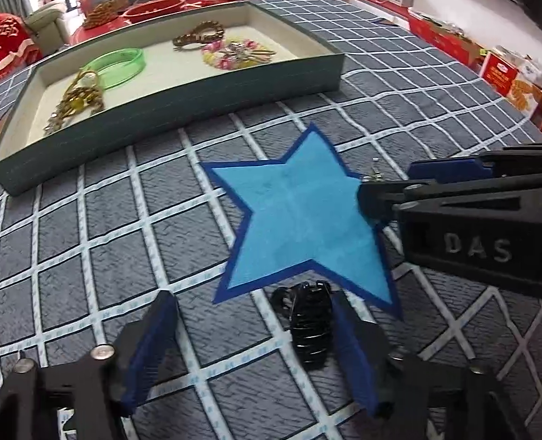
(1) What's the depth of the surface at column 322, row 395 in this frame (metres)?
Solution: I'd estimate 0.103 m.
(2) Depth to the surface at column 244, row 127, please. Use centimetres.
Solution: It's 19.4 cm away.
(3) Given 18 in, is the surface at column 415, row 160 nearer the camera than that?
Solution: Yes
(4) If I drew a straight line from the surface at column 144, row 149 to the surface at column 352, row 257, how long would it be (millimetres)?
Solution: I get 150 mm.
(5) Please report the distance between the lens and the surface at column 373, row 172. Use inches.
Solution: I'd say 6.9 in.
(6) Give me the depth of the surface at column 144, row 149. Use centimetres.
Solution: The surface at column 144, row 149 sits about 18.1 cm away.
